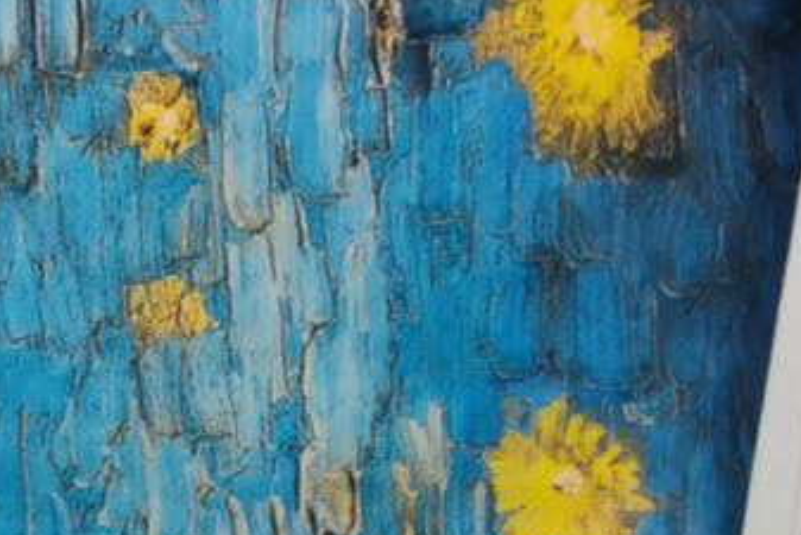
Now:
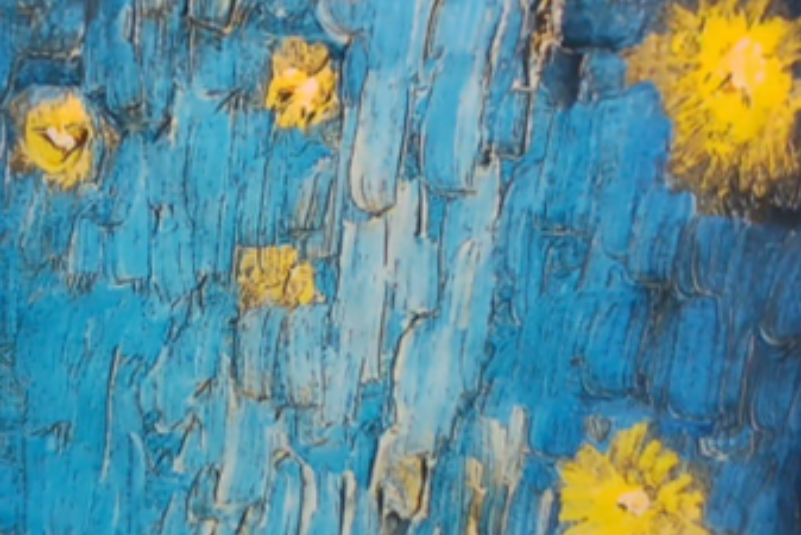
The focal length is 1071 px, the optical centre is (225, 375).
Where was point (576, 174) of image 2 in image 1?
[445, 161]
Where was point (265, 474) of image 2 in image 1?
[192, 513]
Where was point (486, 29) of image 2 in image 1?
[330, 34]
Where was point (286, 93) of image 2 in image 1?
[147, 128]
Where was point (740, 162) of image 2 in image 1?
[605, 122]
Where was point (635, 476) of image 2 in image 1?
[564, 455]
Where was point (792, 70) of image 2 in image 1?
[638, 22]
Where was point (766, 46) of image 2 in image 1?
[607, 3]
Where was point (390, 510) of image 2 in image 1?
[325, 529]
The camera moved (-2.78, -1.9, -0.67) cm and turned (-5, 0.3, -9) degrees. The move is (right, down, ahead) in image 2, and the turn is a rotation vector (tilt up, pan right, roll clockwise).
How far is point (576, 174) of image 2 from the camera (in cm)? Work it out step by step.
Same point in image 1: (445, 161)
Lens distortion: small
With the camera's turn undone = (445, 161) rotated by (5, -0.3, 9) degrees = (482, 100)
Shift in x = 482 - 576 = -94 px
Pixels from centre = 482 - 225 = 257 px
Depth = (focal length * move right - pixels from centre * move ahead) / shift = (1071 * (-2.78) - 257 * (-0.67)) / (-94) = (-2977.38 - (-172.19)) / (-94) = -2805.19 / (-94) = 29.8 cm
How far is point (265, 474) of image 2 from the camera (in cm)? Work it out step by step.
Same point in image 1: (192, 513)
Lens distortion: small
With the camera's turn undone = (192, 513) rotated by (5, -0.3, 9) degrees = (173, 412)
Shift in x = 173 - 265 = -92 px
Pixels from centre = 173 - 225 = -52 px
Depth = (focal length * move right - pixels from centre * move ahead) / shift = (1071 * (-2.78) - (-52) * (-0.67)) / (-92) = (-2977.38 - 34.84) / (-92) = -3012.22 / (-92) = 32.7 cm
